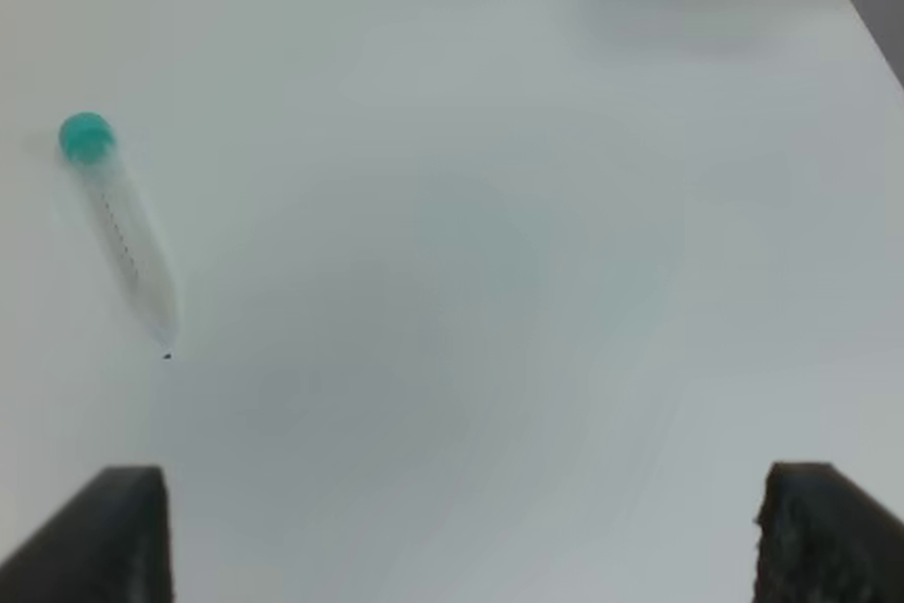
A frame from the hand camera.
Please work out how wide the teal cap at (86,134) is.
A. 11 mm
B. 92 mm
C. 22 mm
D. 45 mm
C. 22 mm

Compute the depth of the teal cap at (86,134) in camera coordinates.
A. 539 mm
B. 359 mm
C. 811 mm
A. 539 mm

